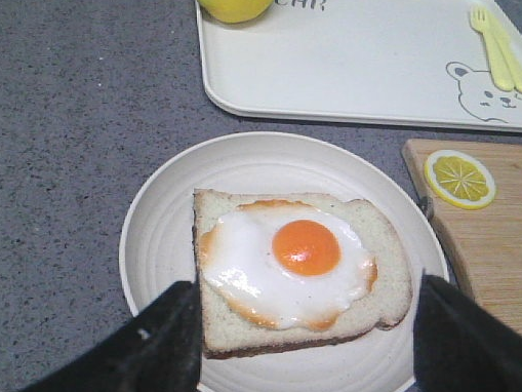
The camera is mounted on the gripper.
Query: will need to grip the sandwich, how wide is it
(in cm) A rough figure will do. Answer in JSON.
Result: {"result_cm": 13}
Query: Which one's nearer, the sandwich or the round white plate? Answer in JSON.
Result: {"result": "sandwich"}
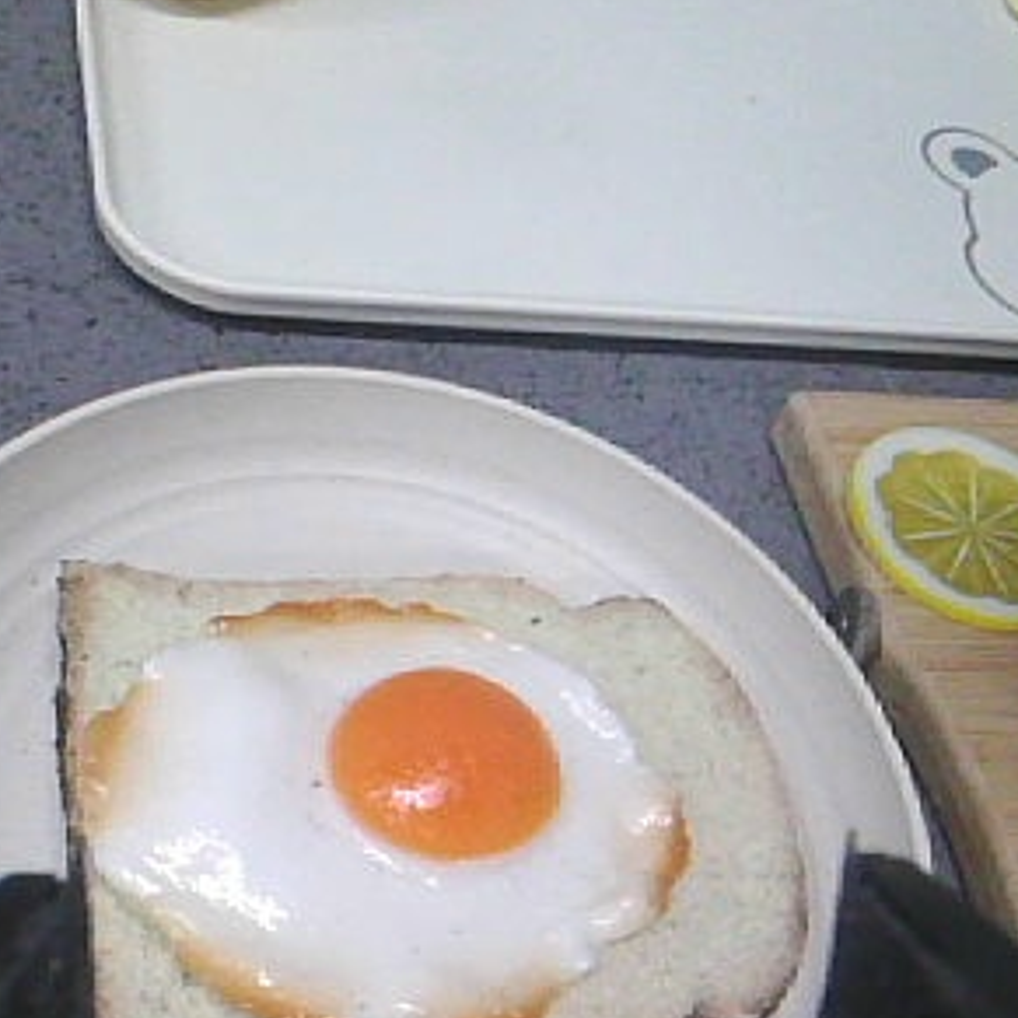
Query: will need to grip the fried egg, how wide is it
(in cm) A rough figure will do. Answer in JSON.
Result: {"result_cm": 9}
